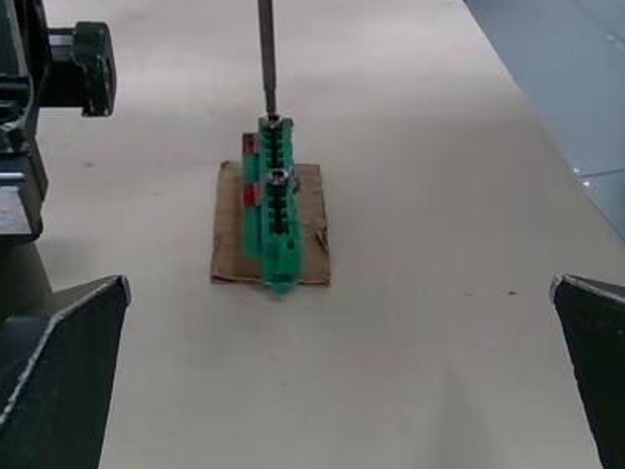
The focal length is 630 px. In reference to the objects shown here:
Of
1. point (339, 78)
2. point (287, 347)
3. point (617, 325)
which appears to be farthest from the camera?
point (339, 78)

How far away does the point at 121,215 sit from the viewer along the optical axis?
0.16 metres

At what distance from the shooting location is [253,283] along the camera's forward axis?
0.485 ft

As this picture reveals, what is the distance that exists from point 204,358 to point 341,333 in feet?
0.10

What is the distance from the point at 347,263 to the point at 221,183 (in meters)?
0.04

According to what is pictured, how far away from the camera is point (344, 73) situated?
208mm

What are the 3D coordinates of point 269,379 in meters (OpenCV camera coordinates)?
(-0.009, 0.030, 0.131)

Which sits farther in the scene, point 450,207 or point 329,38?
point 329,38

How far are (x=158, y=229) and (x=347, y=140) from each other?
62 mm

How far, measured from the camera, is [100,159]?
17.1 centimetres

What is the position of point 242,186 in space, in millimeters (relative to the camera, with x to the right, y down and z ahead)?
(-19, -13, 166)

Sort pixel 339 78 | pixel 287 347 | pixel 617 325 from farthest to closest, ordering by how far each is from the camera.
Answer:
pixel 339 78, pixel 287 347, pixel 617 325

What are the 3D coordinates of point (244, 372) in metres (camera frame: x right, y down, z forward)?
(-0.015, 0.029, 0.132)

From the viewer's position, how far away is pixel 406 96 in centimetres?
20.2

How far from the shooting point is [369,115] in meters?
0.19

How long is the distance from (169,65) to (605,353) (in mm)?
161

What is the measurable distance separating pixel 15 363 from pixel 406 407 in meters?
0.08

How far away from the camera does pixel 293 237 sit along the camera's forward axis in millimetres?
140

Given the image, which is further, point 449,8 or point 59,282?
point 449,8

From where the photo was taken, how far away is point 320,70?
20.8 centimetres

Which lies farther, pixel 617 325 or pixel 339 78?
pixel 339 78

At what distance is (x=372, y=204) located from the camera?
6.64 inches

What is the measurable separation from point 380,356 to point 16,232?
8.1 centimetres
